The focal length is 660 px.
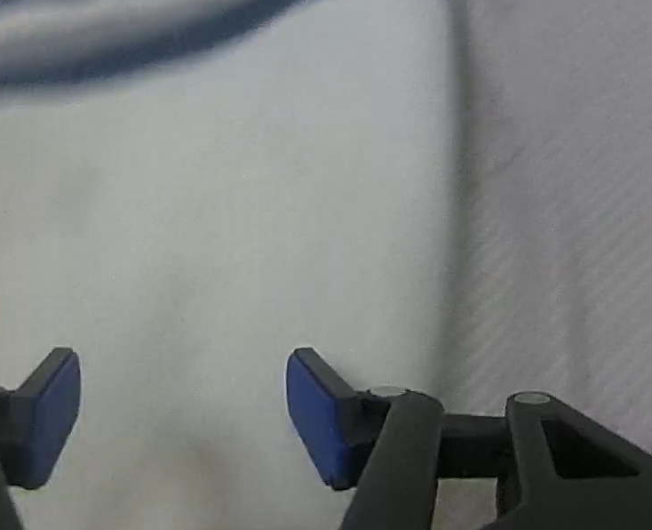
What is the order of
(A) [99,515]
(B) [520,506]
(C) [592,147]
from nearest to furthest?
(B) [520,506], (A) [99,515], (C) [592,147]

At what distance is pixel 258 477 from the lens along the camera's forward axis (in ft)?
0.57

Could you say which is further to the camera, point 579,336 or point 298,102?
point 298,102

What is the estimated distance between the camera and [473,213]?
8.57 inches

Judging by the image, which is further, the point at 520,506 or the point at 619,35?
the point at 619,35

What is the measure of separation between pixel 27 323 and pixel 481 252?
0.492ft

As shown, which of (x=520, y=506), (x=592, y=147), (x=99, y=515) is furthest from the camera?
(x=592, y=147)

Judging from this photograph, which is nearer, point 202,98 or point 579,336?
point 579,336

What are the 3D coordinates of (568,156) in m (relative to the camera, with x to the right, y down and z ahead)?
(0.087, -0.036, 0.223)

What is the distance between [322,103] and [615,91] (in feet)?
0.38

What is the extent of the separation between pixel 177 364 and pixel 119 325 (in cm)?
2.5

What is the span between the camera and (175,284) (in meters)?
0.21

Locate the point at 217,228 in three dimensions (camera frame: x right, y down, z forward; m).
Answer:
(-0.036, -0.012, 0.217)

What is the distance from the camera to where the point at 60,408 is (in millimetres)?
110

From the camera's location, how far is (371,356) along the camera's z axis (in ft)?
0.62

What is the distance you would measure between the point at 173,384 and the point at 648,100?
0.655ft

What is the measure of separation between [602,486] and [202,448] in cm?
13.0

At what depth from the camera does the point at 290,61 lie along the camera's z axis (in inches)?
10.01

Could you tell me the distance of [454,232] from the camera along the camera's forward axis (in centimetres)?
21.2

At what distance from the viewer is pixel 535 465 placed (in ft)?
0.26

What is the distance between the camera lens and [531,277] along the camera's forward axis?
7.85 inches

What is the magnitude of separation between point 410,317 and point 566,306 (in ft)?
0.16

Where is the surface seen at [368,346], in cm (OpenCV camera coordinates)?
(1.2, 2.3, 19.0)
